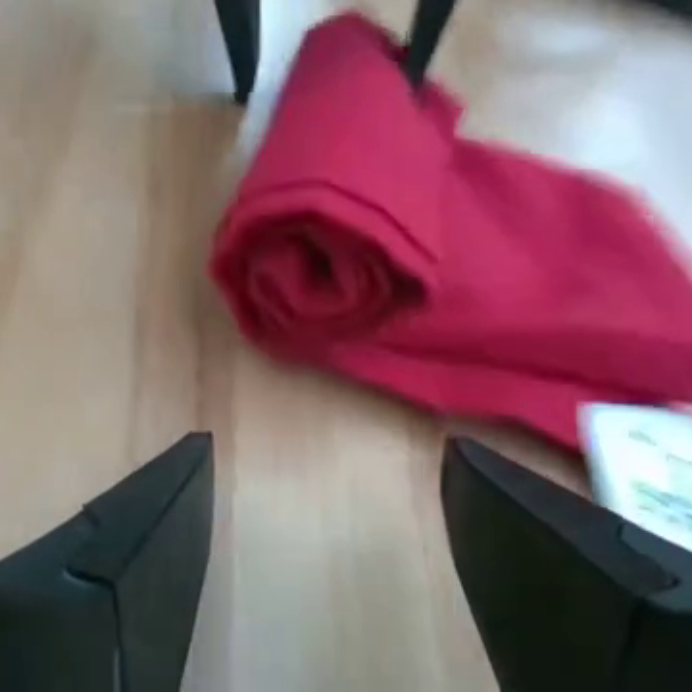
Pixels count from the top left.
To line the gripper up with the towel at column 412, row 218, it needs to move 0.7 in right.
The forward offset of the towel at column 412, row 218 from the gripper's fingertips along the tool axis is 1.3 in.
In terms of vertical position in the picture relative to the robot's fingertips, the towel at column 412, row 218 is further up.
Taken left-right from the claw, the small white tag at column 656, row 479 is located 2.9 in right.
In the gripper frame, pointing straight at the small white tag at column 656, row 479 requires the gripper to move down.
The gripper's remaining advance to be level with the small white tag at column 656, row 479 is 0.9 in.
